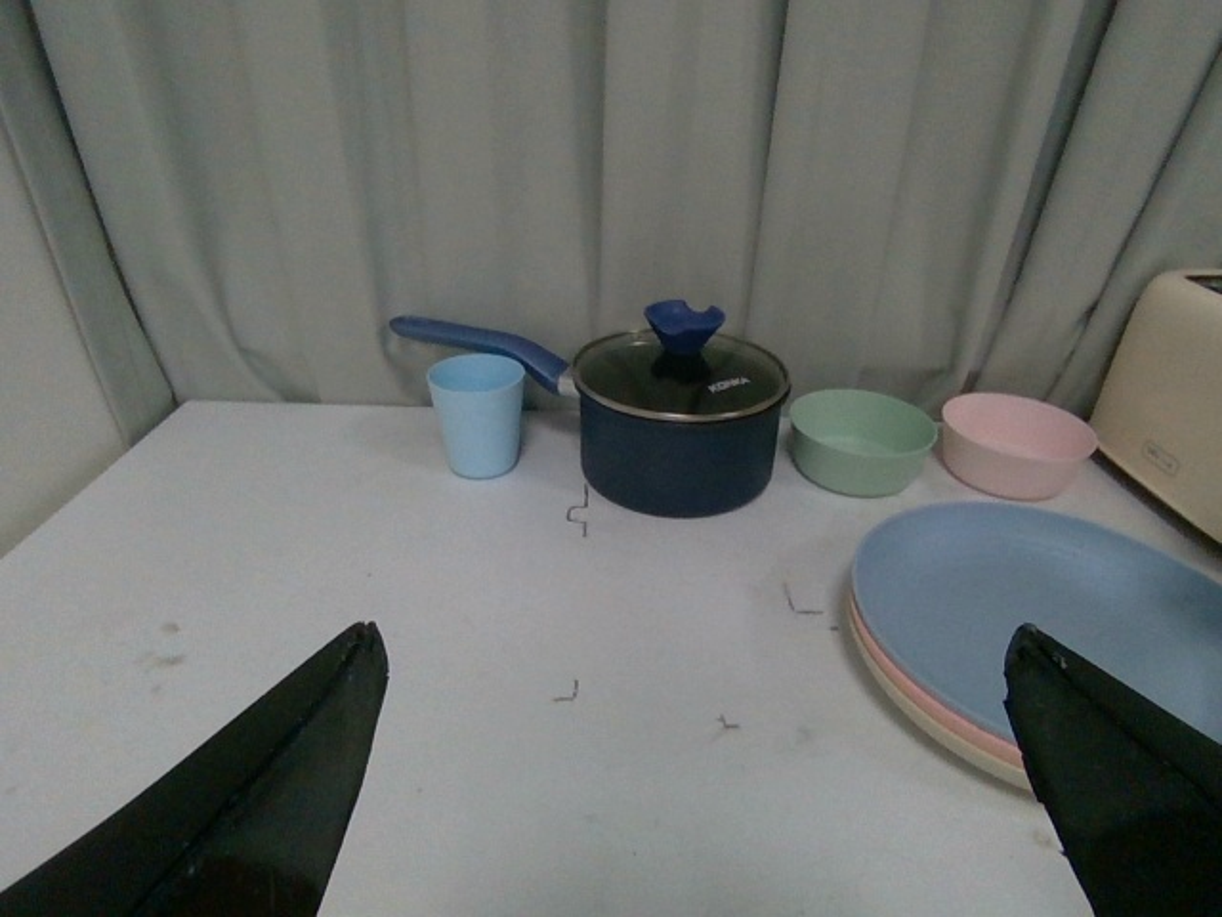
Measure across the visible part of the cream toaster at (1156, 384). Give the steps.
Real span: about 17.6 cm
Opposite edges: (1156, 277), (1156, 495)
Span in the image = 495 - 277 = 218 px
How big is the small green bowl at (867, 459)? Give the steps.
Real span: about 11.4 cm
Opposite edges: (793, 443), (932, 443)
Span in the image = 932 - 793 = 139 px
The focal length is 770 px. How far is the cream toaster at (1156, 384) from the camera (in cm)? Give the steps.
Distance = focal length * real span / span in the image = 770 * 17.6 / 218 = 62.2 cm
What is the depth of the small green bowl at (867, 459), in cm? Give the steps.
Distance = focal length * real span / span in the image = 770 * 11.4 / 139 = 63.2 cm
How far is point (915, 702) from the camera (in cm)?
38.7
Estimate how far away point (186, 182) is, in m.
0.593
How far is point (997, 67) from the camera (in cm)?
54.3
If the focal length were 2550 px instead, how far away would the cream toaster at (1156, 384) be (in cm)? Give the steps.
Distance = focal length * real span / span in the image = 2550 * 17.6 / 218 = 205.9 cm
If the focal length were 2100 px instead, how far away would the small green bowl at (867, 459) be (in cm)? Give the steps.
Distance = focal length * real span / span in the image = 2100 * 11.4 / 139 = 172.2 cm
